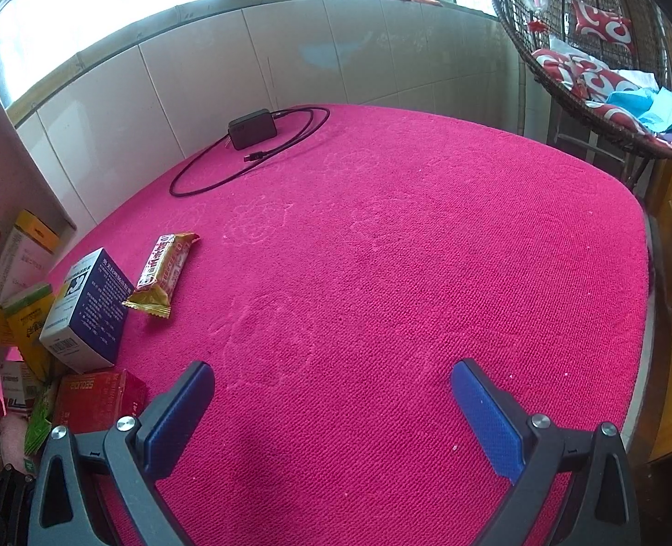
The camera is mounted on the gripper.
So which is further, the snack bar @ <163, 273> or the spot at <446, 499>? The snack bar @ <163, 273>.
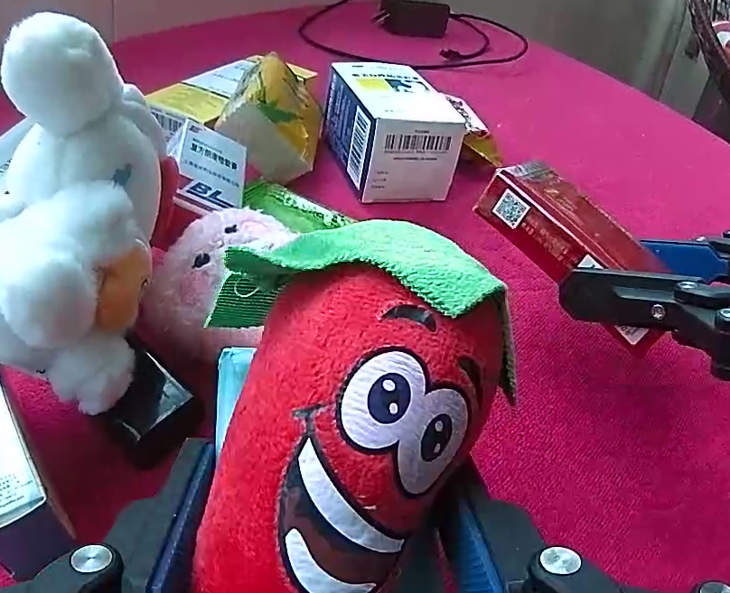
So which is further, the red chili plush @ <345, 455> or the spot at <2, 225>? The spot at <2, 225>.
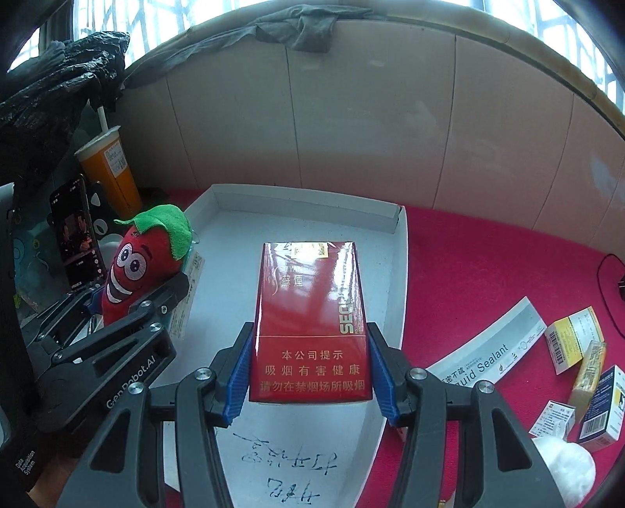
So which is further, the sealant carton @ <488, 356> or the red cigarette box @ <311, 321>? The sealant carton.
